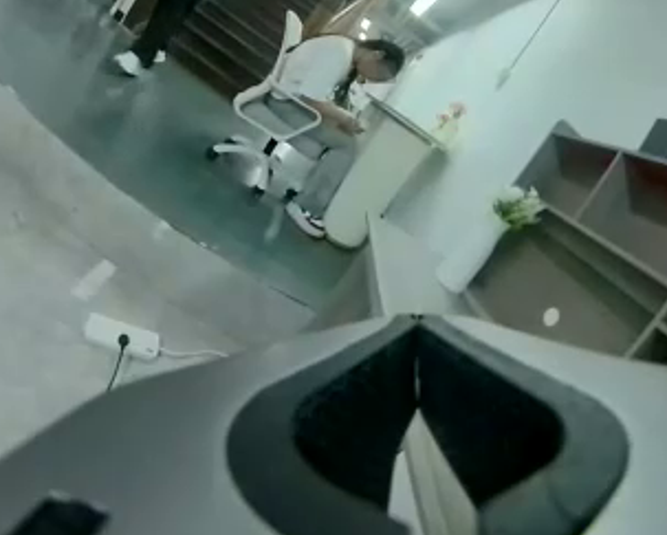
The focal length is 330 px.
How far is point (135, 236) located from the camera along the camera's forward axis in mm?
1138

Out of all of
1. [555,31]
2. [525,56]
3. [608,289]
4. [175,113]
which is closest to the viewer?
[608,289]

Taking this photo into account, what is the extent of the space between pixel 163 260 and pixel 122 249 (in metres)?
0.167

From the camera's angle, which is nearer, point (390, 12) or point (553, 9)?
point (553, 9)

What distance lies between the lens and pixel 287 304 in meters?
1.232

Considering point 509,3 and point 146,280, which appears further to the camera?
point 509,3

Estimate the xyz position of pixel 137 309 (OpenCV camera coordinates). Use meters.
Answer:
(-0.661, 0.169, 1.148)

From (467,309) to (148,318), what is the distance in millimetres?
1012

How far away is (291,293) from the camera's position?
1.244 metres

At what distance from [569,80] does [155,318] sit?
71.92 inches

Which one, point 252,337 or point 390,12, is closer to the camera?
point 252,337

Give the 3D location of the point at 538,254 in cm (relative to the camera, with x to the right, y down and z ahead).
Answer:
(59.0, -0.8, 87.0)

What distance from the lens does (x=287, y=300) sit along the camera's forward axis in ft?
4.010

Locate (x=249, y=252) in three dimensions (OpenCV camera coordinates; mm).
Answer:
(-311, -50, 1286)

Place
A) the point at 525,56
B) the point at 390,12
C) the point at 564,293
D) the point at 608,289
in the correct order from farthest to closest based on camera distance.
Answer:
the point at 390,12
the point at 525,56
the point at 564,293
the point at 608,289

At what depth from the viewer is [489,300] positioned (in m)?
0.982

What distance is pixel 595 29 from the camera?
0.880 m

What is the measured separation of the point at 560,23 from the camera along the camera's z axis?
45.24 inches

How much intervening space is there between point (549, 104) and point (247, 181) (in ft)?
4.949

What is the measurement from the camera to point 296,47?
134.2 centimetres

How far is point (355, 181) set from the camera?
163.5 centimetres

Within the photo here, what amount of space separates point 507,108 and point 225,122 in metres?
1.826

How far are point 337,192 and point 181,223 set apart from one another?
781 millimetres
